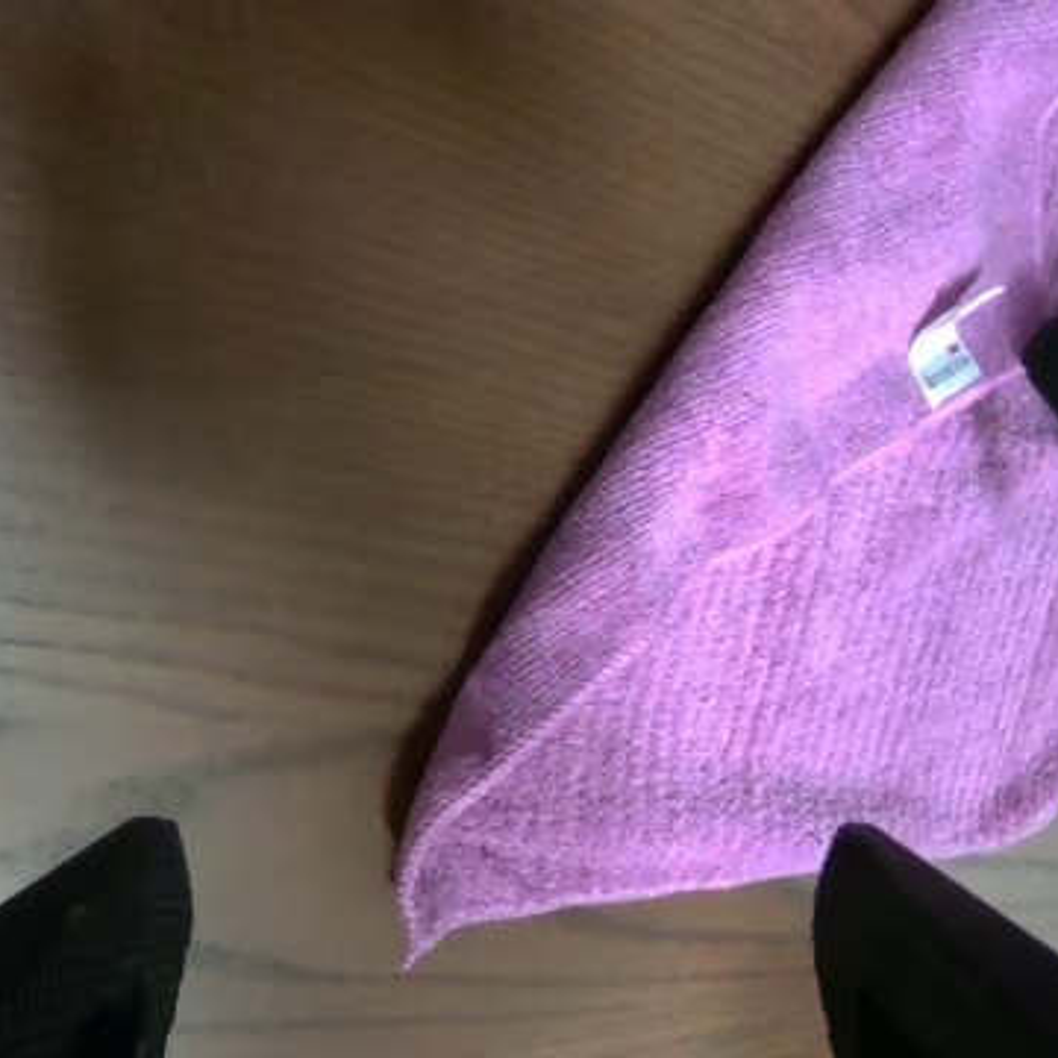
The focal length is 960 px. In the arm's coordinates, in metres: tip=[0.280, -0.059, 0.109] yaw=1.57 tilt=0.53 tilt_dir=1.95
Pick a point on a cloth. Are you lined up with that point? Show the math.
Cloth: pixel (800, 650)
Spot straight below the gripper: (208, 554)
Gap right in the picture ≈ 0.166 m
Gap up in the picture ≈ -0.050 m
Picture right, in the arm's axes = (cos(yaw), sin(yaw)) = (cos(1.57), sin(1.57)) = (0.001, 1.000)
Picture up, in the arm's axes = (-sin(yaw), cos(yaw)) = (-1.000, 0.001)
Move = gap right · picture right + gap up · picture up = 0.166 · (0.001, 1.000) + (-0.050) · (-1.000, 0.001) = (0.050, 0.166) m
Goal = tip + move = (0.280, -0.059) + (0.050, 0.166) = (0.330, 0.107) m
Distance to move = √(0.050² + 0.166²) = 0.173 m
Lined up (within 0.02 m)? 0.173 ≥ 0.02, so no
